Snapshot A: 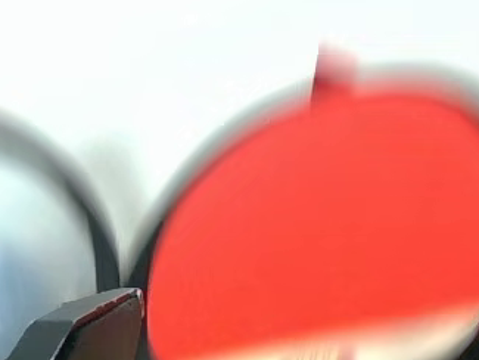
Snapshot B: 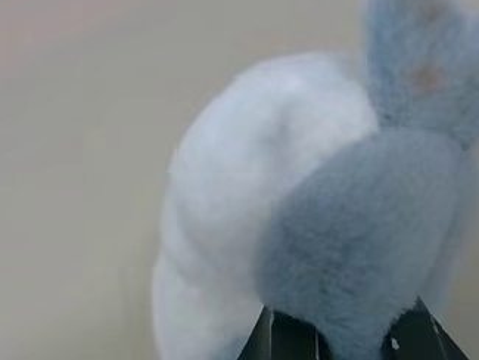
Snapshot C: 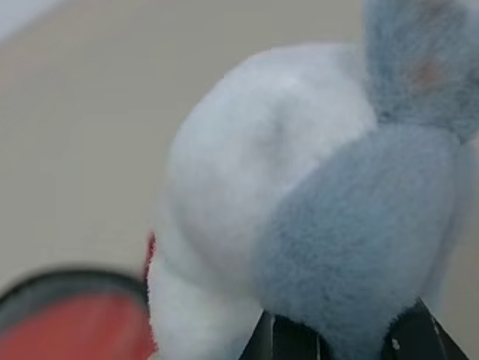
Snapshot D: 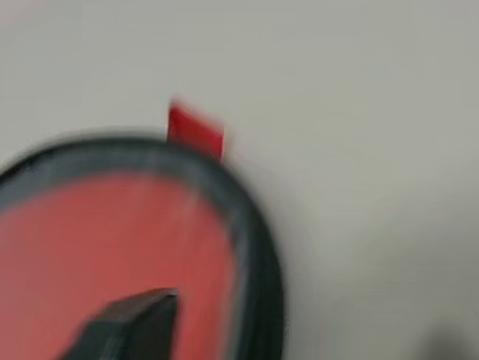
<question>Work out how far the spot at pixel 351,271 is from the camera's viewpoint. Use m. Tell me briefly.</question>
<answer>Close to 0.140 meters.</answer>
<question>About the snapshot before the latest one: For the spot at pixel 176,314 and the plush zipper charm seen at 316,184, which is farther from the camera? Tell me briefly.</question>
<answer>The spot at pixel 176,314 lies farther out.</answer>
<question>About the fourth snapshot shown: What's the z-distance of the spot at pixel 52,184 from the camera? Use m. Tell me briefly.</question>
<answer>Looks like 0.216 meters.</answer>
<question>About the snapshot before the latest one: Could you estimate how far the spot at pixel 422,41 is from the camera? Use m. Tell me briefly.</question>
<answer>Looks like 0.082 meters.</answer>
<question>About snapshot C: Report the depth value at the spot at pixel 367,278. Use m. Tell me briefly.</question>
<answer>Around 0.069 meters.</answer>
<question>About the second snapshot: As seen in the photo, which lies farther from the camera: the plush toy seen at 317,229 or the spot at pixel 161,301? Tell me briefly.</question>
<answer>It's the spot at pixel 161,301.</answer>
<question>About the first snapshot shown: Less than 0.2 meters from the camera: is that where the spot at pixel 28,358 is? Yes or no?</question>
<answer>Yes.</answer>
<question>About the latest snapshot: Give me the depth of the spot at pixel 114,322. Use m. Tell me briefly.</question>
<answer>0.078 meters, roughly.</answer>
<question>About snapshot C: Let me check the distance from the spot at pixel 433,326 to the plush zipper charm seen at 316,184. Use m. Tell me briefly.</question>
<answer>~0.023 meters</answer>
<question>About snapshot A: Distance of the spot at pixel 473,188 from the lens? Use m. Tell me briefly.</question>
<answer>Roughly 0.202 meters.</answer>
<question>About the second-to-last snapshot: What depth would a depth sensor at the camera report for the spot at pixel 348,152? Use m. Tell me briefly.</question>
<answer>0.079 meters from the camera.</answer>
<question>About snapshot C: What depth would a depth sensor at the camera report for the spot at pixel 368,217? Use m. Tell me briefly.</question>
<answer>The camera is 0.071 meters from the spot at pixel 368,217.</answer>
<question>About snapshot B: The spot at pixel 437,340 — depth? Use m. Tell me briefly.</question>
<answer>About 0.068 meters.</answer>
